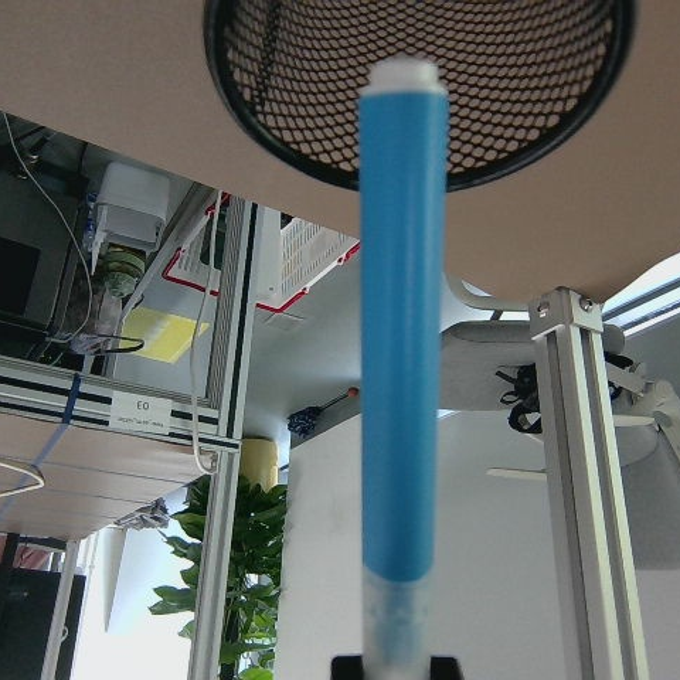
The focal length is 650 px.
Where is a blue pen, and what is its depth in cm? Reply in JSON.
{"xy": [401, 342], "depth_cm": 9.9}
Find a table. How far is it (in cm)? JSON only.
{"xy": [27, 72], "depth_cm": 27.6}
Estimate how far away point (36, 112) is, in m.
0.299
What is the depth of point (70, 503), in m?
1.337
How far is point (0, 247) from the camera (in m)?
1.325
